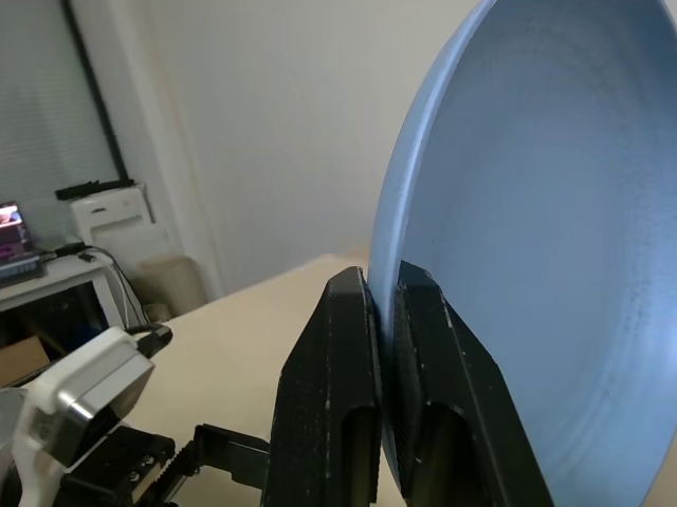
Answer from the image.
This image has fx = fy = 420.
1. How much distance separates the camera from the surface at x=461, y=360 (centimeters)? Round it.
around 7 centimeters
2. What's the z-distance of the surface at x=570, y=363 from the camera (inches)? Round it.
around 7 inches
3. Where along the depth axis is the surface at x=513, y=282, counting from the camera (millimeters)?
around 140 millimeters
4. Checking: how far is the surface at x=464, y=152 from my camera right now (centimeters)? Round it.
around 12 centimeters
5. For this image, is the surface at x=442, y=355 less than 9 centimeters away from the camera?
yep
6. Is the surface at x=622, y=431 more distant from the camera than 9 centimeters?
yep
